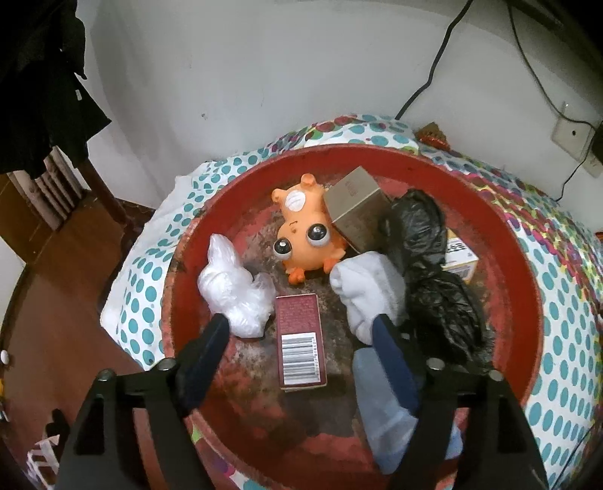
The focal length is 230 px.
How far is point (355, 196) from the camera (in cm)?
15.4
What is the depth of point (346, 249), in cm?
18.0
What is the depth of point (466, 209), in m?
0.214
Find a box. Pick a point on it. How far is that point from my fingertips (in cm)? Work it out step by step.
Where the fingertips would meet: pixel (299, 316), depth ≈ 13.1 cm
Box: pixel (300, 341), depth ≈ 13.7 cm
Ahead = object depth − fingertip depth = 13.7 − 13.1 = 0.6 cm
Right of the fingertips ≈ 0.0 cm
Down from the fingertips ≈ 1.8 cm
Total distance = √(ahead² + right² + down²) = √(0.6² + 0.0² + 1.8²) = 1.9 cm
